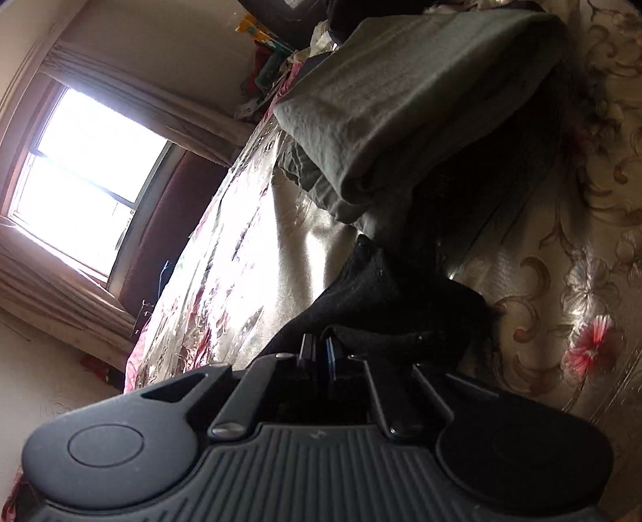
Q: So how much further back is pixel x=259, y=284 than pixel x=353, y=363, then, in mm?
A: approximately 212 millimeters
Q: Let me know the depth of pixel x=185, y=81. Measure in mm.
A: approximately 1675 millimeters
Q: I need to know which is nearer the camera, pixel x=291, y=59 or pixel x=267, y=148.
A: pixel x=267, y=148
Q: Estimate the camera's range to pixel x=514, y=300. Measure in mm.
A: approximately 119 millimeters
